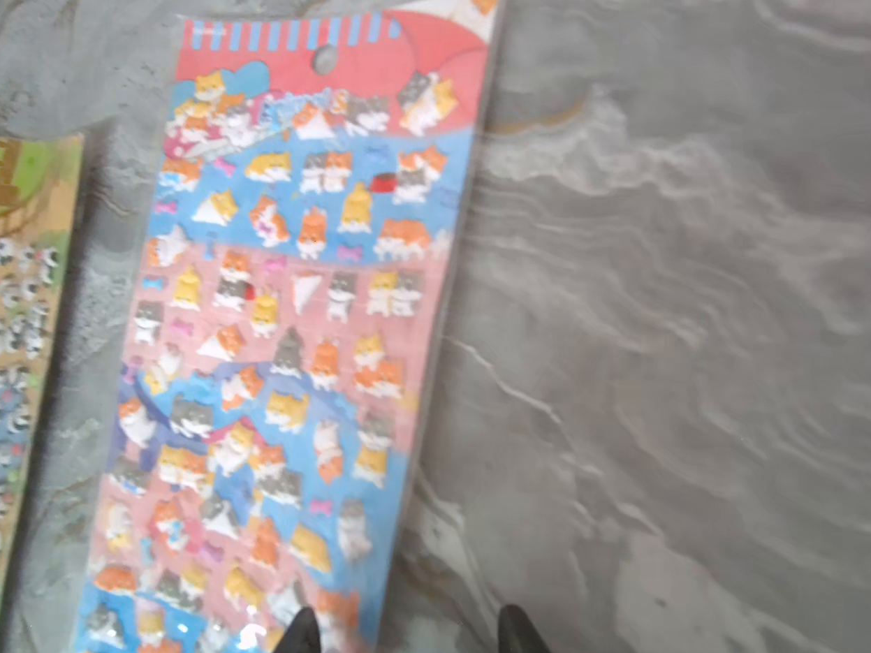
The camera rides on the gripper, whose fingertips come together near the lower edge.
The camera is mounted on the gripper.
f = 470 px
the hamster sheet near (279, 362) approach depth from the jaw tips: 49 mm
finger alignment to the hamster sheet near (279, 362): left 36 mm; up 34 mm
